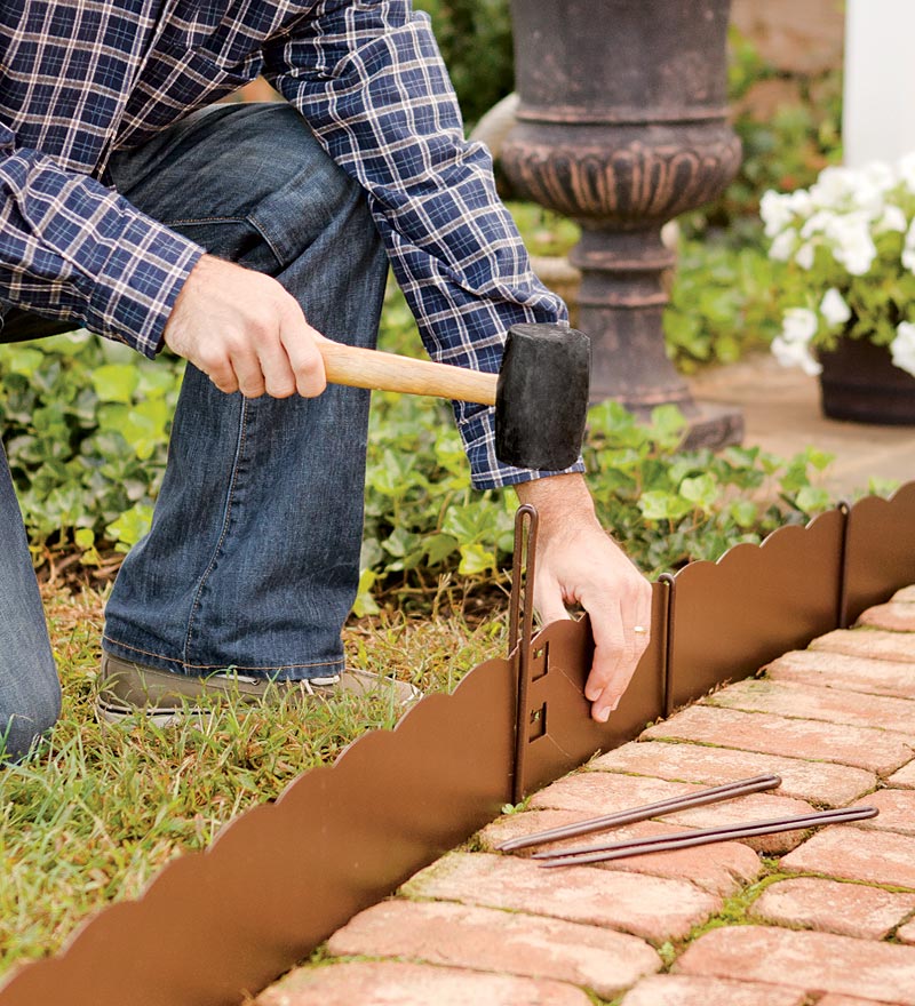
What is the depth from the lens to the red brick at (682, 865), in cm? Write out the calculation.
Opposite edges: (496, 821), (759, 872)
Real size parallel to the image plane ≈ 17.6 cm
Size in the image = √((759 - 496)² + (872 - 821)²) = 268 px
Focal length ≈ 3260 px
Distance = focal length · real size / size in the image = 3260 · 17.6 / 268 = 214.1 cm
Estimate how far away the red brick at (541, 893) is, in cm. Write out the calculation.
Opposite edges: (423, 871), (707, 919)
Real size parallel to the image plane ≈ 18.5 cm
Size in the image = √((707 - 423)² + (919 - 871)²) = 288 px
Distance = focal length · real size / size in the image = 3260 · 18.5 / 288 = 209.4 cm
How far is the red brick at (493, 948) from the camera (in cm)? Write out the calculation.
Opposite edges: (349, 923), (657, 969)
Real size parallel to the image plane ≈ 19.4 cm
Size in the image = √((657 - 349)² + (969 - 923)²) = 311 px
Distance = focal length · real size / size in the image = 3260 · 19.4 / 311 = 203.4 cm
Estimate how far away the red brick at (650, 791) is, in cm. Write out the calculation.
Opposite edges: (544, 807), (801, 835)
Real size parallel to the image plane ≈ 17.7 cm
Size in the image = √((801 - 544)² + (835 - 807)²) = 259 px
Distance = focal length · real size / size in the image = 3260 · 17.7 / 259 = 222.8 cm
